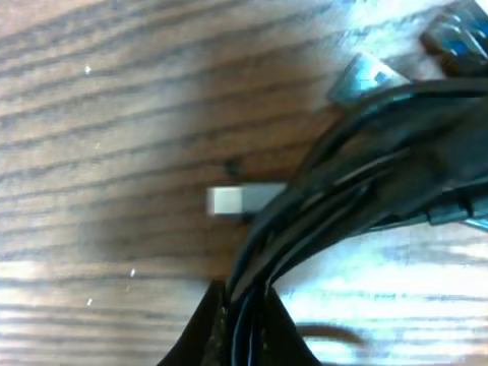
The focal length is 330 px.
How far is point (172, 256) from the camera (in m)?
0.098
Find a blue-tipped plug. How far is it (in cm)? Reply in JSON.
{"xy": [460, 37], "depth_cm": 7.4}
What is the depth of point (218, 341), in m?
0.070
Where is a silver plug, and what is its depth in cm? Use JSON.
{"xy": [242, 199], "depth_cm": 9.0}
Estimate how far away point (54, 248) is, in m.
0.101
